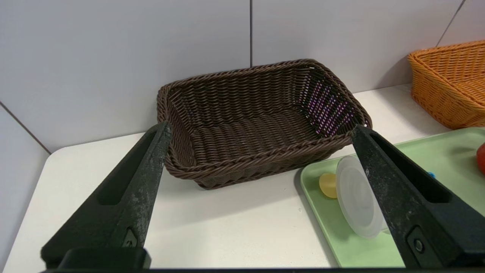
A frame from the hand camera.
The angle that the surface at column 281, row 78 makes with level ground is 84°.
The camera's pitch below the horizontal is 46°.
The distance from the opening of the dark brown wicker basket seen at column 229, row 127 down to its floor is 9.4 cm.
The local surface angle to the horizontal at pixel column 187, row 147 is 73°.
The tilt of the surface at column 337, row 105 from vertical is 14°.
